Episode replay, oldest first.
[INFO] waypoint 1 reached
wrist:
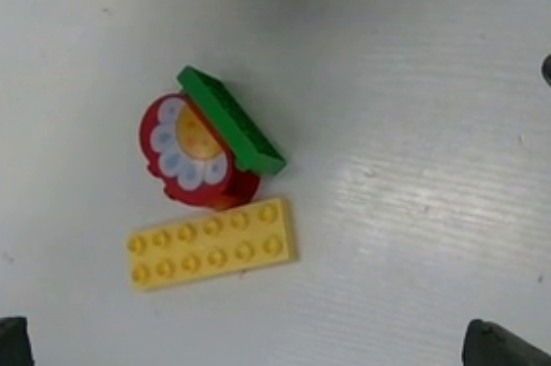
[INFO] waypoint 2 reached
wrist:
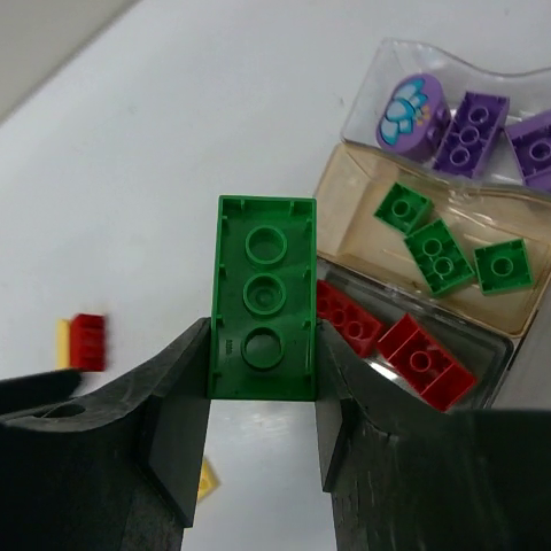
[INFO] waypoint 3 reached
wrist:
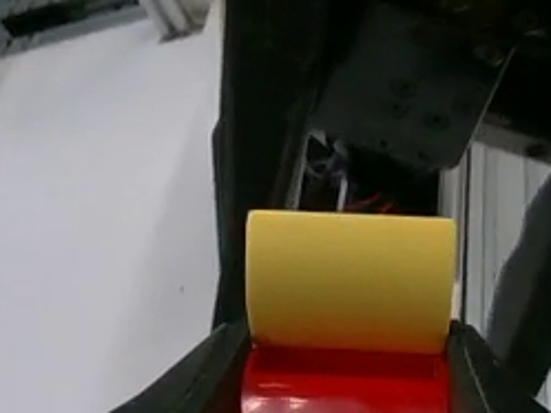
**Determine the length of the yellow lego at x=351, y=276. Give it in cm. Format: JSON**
{"answer_cm": 3.2}

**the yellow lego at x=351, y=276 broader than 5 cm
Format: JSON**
{"answer": false}

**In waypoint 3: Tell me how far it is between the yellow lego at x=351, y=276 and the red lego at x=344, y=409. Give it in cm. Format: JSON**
{"answer_cm": 2.0}

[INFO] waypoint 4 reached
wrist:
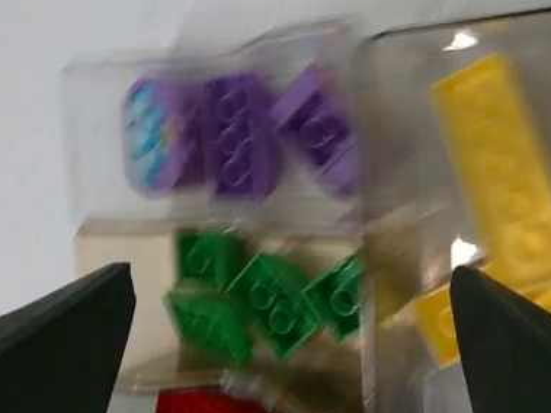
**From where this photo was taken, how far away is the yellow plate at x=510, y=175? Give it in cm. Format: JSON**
{"answer_cm": 22.0}

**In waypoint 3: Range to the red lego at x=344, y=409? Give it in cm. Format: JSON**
{"answer_cm": 12.8}

